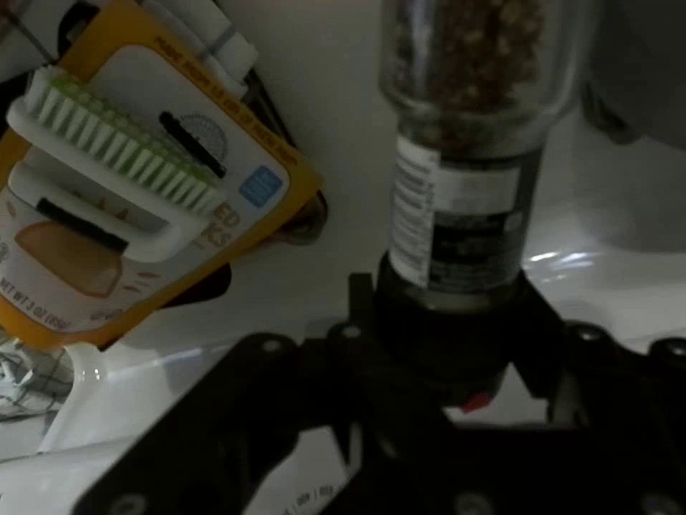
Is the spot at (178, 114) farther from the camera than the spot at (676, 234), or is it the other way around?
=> The spot at (676, 234).
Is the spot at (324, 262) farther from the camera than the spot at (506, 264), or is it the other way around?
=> The spot at (324, 262).
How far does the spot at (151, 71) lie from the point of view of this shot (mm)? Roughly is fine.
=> 257 millimeters.
